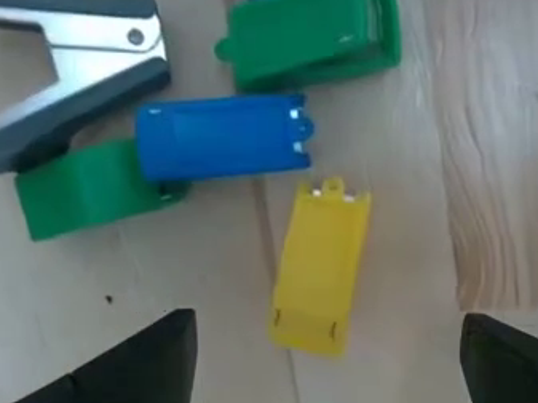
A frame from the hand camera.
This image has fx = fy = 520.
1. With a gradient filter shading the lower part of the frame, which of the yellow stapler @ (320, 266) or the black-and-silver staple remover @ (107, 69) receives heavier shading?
the yellow stapler
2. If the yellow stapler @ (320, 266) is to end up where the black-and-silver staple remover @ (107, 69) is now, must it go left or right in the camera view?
left
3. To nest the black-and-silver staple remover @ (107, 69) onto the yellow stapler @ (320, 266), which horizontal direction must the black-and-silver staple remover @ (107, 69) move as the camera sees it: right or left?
right
